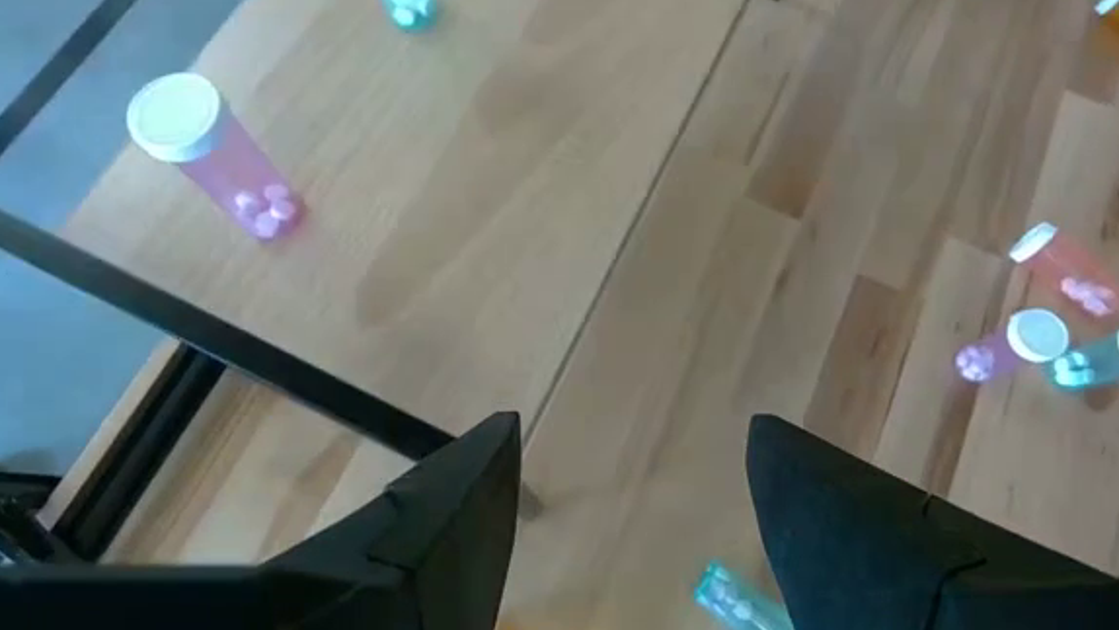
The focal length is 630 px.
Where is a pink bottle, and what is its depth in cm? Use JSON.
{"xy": [184, 125], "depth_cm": 17.6}
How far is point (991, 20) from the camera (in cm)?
44.7
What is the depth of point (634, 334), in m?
0.378
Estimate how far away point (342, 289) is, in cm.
22.7
